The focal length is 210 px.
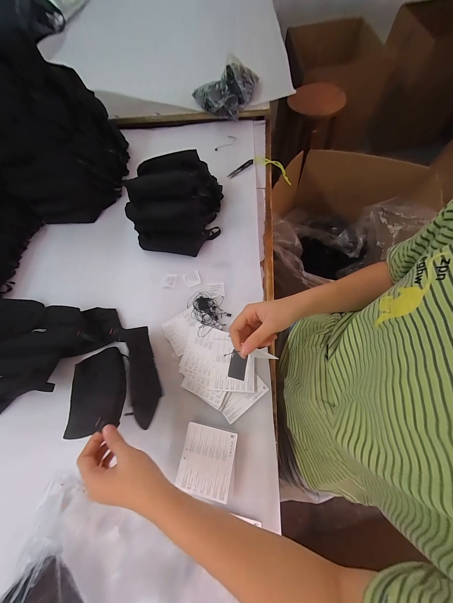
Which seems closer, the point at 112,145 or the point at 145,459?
the point at 145,459

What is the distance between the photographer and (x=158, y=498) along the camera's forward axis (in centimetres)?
24.4

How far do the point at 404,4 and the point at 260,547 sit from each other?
2566 millimetres

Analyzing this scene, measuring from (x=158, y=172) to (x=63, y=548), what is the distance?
0.736 metres

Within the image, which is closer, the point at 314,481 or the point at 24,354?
the point at 314,481

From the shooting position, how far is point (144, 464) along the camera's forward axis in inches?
10.48

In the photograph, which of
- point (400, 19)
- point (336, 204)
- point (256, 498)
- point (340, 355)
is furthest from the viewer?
point (400, 19)

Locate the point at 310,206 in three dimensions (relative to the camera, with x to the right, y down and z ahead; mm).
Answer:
(455, -519, 1140)

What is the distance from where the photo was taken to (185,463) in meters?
0.364

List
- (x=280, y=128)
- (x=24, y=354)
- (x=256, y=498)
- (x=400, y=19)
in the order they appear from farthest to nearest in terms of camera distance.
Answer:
(x=400, y=19), (x=280, y=128), (x=24, y=354), (x=256, y=498)

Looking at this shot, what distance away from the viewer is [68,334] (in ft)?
1.433

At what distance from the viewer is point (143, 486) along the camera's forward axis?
0.247 meters

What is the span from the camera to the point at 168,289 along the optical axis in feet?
1.744

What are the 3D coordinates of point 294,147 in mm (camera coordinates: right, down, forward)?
(377, -848, 1153)

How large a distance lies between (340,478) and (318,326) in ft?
0.842

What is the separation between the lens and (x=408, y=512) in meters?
0.212

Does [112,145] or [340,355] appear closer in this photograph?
[340,355]

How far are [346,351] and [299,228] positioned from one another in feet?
2.813

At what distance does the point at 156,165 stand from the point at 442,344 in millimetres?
617

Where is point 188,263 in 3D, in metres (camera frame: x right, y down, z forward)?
(-0.100, -0.099, 0.545)

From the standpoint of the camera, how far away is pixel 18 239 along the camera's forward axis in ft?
1.954

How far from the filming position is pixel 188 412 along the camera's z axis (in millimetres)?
430

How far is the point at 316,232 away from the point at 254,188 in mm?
575
